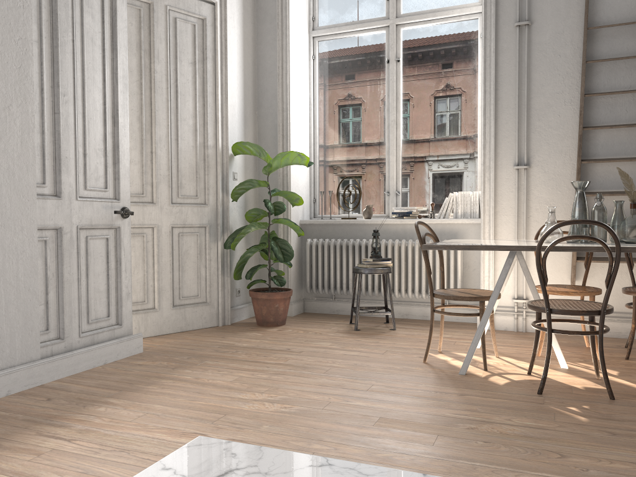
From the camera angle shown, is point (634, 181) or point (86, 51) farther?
point (634, 181)

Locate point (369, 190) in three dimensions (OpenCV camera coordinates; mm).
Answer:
(519, -535, 5575)

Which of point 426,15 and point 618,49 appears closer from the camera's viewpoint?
point 618,49

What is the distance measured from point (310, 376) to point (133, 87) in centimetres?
265

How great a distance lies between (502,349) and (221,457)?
3.12 m

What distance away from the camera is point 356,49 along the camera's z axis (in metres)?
5.58

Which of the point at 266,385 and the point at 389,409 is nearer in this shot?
the point at 389,409

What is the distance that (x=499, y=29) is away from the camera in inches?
180

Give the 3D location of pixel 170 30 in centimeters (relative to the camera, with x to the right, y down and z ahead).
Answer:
(-121, -174, 450)

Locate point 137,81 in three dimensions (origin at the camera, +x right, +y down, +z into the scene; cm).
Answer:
(-142, -127, 432)

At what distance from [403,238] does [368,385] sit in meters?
2.36

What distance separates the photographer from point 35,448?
224cm

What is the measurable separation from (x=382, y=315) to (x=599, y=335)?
2.60 metres

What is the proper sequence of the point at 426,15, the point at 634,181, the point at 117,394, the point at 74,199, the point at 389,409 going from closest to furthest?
the point at 389,409
the point at 117,394
the point at 74,199
the point at 634,181
the point at 426,15

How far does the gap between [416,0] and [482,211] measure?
223cm

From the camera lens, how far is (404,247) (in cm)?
504

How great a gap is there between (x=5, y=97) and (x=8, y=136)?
0.21 m

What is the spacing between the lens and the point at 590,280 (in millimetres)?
4371

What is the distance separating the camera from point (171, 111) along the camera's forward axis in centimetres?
452

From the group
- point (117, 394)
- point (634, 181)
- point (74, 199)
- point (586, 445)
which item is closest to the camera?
point (586, 445)

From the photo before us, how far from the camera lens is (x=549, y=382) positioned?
312cm

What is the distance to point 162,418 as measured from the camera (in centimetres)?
257

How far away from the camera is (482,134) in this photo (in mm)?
4642
